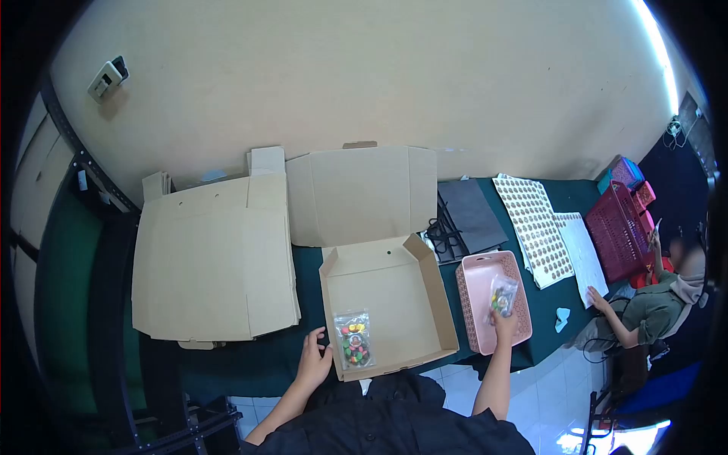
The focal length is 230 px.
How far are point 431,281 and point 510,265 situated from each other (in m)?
0.330

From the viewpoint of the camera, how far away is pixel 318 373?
39.5 cm

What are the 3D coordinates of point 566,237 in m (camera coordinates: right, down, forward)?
(0.999, 0.033, 0.851)

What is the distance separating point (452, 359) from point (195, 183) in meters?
0.989

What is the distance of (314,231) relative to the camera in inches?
28.11

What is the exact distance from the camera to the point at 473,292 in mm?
705

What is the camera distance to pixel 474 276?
0.732 metres

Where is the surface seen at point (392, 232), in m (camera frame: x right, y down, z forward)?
(0.081, 0.004, 0.769)

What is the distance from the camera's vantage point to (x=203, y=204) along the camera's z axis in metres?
0.482

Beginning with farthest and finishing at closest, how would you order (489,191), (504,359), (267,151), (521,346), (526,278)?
(489,191) > (526,278) > (521,346) > (267,151) > (504,359)

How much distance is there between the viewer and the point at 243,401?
0.981 meters

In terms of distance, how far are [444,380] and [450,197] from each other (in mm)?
1156

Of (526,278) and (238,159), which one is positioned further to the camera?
(526,278)

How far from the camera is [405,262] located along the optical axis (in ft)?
2.469

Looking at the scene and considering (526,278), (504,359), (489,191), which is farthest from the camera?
(489,191)

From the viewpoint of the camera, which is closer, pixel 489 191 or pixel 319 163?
pixel 319 163

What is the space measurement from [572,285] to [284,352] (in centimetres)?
118.1

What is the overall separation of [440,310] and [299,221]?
1.640 ft

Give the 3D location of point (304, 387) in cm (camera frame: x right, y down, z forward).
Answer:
(-12.2, 30.2, 36.2)

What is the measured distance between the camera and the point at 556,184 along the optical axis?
41.36 inches

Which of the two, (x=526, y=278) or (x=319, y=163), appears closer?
(x=319, y=163)

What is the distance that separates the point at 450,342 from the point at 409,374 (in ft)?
0.507

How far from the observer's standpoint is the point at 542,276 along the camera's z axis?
724 millimetres
